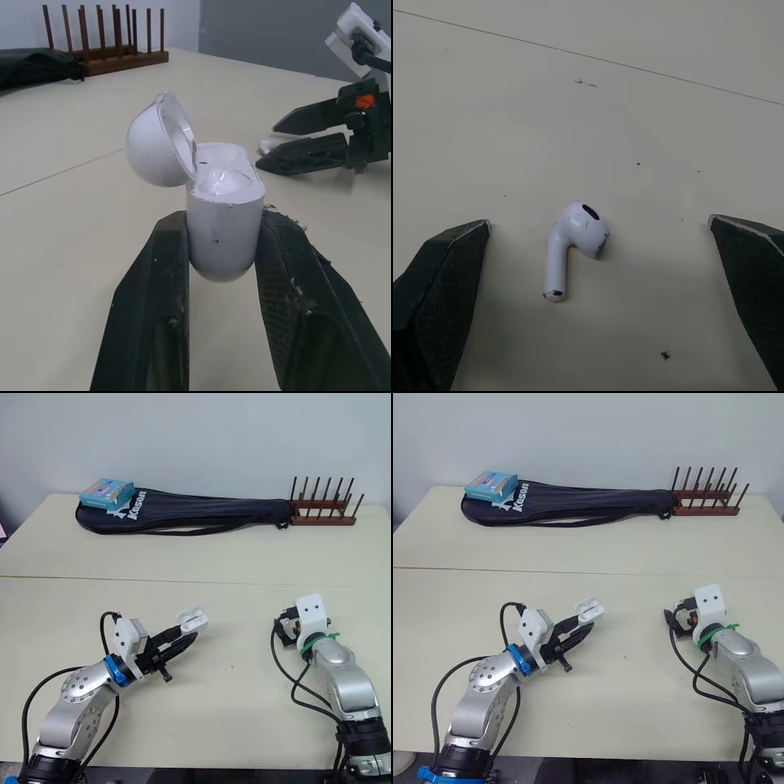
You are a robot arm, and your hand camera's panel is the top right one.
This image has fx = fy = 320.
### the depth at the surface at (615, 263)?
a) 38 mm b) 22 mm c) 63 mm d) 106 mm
d

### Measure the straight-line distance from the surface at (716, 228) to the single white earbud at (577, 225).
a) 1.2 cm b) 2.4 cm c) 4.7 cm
c

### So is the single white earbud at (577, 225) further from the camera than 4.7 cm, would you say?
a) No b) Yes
b

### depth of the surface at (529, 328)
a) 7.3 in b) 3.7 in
b

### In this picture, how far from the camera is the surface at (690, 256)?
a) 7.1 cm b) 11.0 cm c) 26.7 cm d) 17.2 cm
b

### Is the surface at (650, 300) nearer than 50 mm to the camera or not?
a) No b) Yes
a

